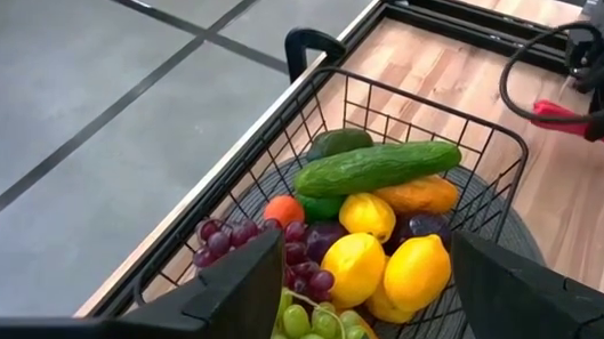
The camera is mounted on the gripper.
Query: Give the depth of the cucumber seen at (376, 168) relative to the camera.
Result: about 0.353 meters
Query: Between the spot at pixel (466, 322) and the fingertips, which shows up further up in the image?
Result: the fingertips
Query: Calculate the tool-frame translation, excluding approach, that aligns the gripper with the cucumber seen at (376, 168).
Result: right by 0.022 meters / down by 0.051 meters
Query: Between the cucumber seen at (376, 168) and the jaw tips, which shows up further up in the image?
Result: the cucumber seen at (376, 168)
